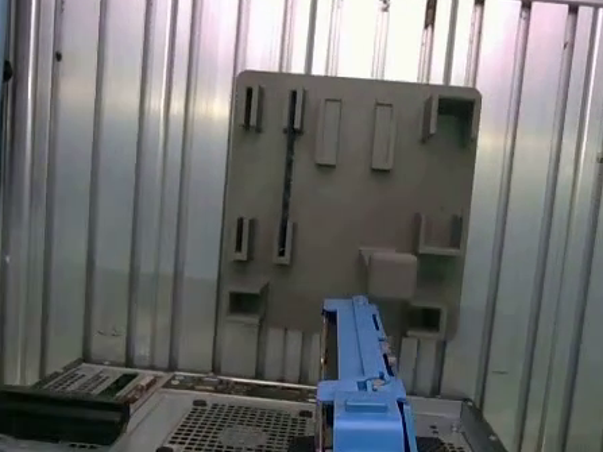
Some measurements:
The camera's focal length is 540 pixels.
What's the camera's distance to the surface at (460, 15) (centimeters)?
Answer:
45.8
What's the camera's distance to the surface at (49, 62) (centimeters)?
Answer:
48.3
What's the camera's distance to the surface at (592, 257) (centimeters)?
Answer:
45.5
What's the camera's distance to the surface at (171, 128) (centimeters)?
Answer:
47.8
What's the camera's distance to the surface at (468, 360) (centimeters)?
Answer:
46.6
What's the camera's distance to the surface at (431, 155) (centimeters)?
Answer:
45.4
